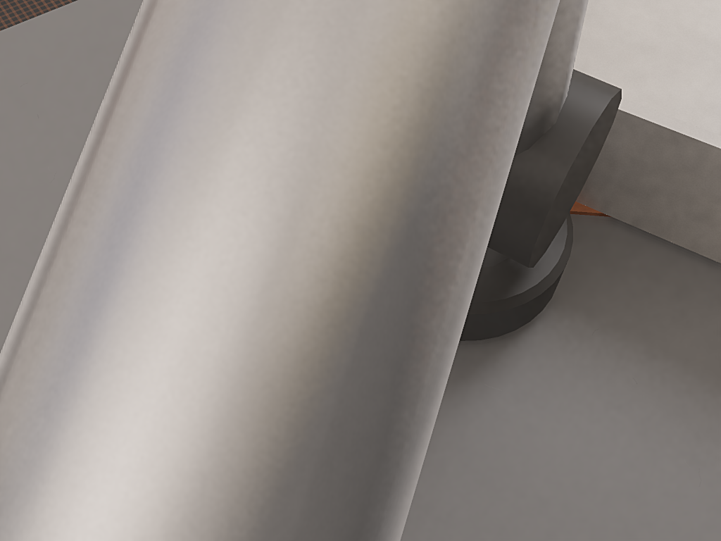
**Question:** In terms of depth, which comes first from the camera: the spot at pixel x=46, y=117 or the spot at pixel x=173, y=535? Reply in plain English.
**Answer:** It looks like the spot at pixel x=173, y=535 is nearer.

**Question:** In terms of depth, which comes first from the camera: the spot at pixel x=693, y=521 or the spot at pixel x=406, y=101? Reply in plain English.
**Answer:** It looks like the spot at pixel x=406, y=101 is nearer.

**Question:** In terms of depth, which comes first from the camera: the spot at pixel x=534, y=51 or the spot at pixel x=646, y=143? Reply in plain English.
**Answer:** It looks like the spot at pixel x=534, y=51 is nearer.

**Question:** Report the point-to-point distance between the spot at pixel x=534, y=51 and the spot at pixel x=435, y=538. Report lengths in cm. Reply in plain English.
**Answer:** ~26.8 cm

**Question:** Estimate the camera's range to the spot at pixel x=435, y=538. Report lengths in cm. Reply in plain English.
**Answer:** 34.0 cm, roughly.

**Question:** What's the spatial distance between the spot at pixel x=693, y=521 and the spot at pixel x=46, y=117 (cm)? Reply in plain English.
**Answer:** My estimate is 42.4 cm.

